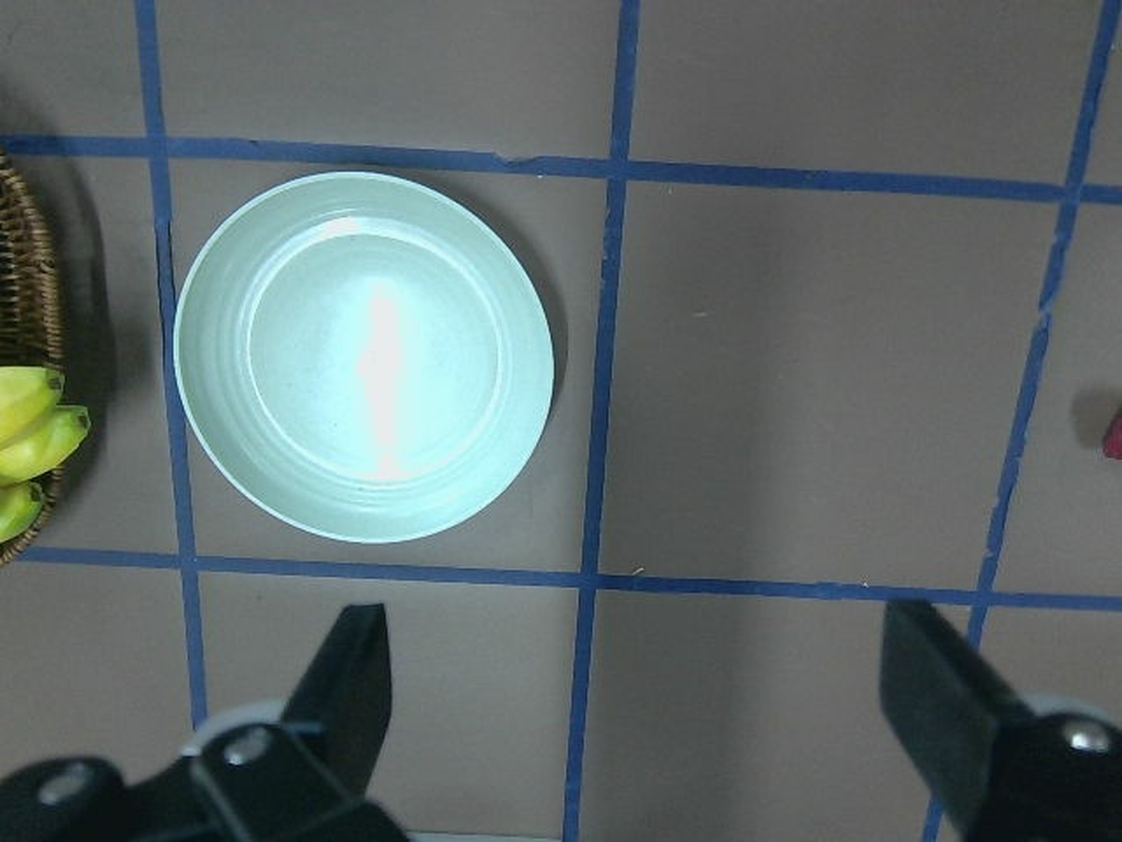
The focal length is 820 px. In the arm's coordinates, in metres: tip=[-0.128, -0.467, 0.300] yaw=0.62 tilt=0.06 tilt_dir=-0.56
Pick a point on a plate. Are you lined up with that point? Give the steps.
Plate: at (363, 351)
Spot straight below the gripper: (594, 343)
Offset right in the image ≈ -0.127 m
Offset up in the image ≈ -0.002 m
Image right, in the arm's axes = (cos(yaw), sin(yaw)) = (cos(0.62), sin(0.62)) = (0.814, 0.581)
Image up, in the arm's axes = (-sin(yaw), cos(yaw)) = (-0.581, 0.814)
Move = offset right × image right + offset up × image up = -0.127 × (0.814, 0.581) + (-0.002) × (-0.581, 0.814) = (-0.102, -0.075) m
Target = tip + move = (-0.128, -0.467) + (-0.102, -0.075) = (-0.230, -0.542) m
Length of the move = √((-0.102)² + (-0.075)²) = 0.127 m
Lined up (within 0.02 m)? 0.127 ≥ 0.02, so no
